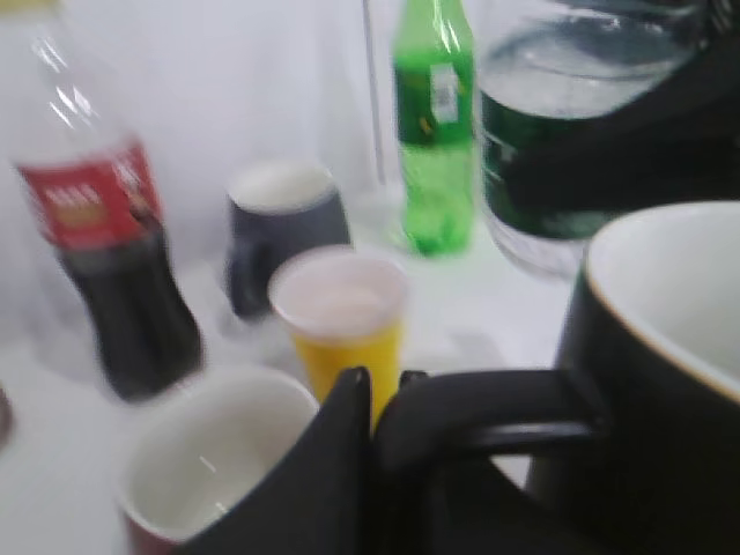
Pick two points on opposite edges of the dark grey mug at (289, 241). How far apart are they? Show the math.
Actual size ~ 8.5 cm
Opposite edges: (231, 241), (350, 241)
Size in the image = 350 - 231 = 119 px
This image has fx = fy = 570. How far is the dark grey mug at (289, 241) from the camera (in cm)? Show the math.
Depth = focal length * actual size / size in the image = 570 * 8.5 / 119 = 40.7 cm
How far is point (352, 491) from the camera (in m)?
0.07
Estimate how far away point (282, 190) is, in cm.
42.9
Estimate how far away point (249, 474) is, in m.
0.26
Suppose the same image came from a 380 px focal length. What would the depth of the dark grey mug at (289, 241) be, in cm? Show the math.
Depth = focal length * actual size / size in the image = 380 * 8.5 / 119 = 27.1 cm
